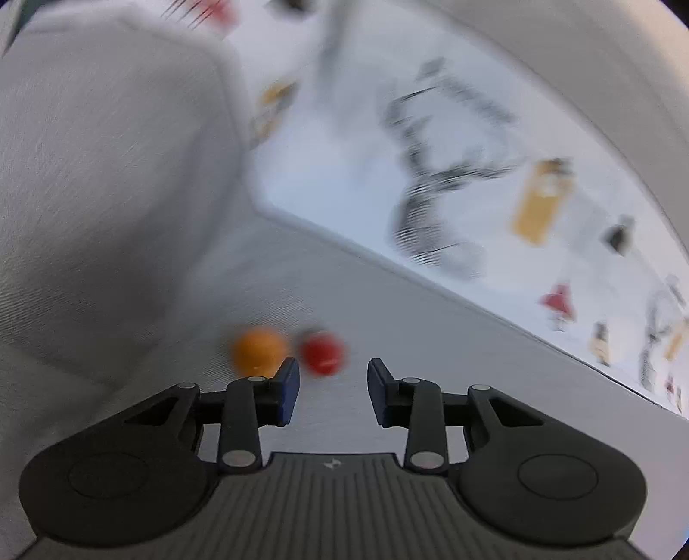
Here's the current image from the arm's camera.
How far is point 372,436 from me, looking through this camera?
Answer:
229 millimetres
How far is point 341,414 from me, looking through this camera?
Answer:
230 millimetres
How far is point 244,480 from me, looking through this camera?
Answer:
53 millimetres
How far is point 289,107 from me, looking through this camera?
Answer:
279 millimetres
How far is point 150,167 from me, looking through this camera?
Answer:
137 millimetres
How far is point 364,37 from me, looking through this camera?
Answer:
272 millimetres
